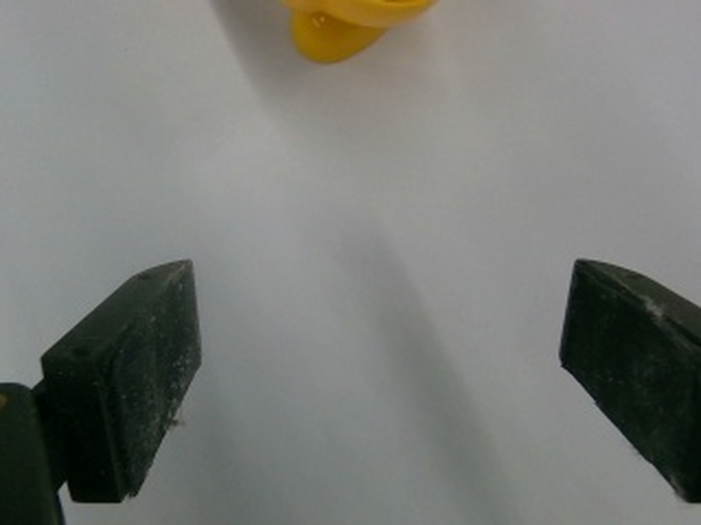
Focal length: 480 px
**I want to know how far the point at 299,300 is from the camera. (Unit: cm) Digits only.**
16.1

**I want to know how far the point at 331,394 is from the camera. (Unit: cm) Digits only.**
15.7

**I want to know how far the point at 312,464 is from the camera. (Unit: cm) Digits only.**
15.3

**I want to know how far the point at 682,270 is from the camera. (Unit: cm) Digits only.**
17.2

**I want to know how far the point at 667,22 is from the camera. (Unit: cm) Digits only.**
18.9

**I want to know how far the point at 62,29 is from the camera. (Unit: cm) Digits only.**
17.3

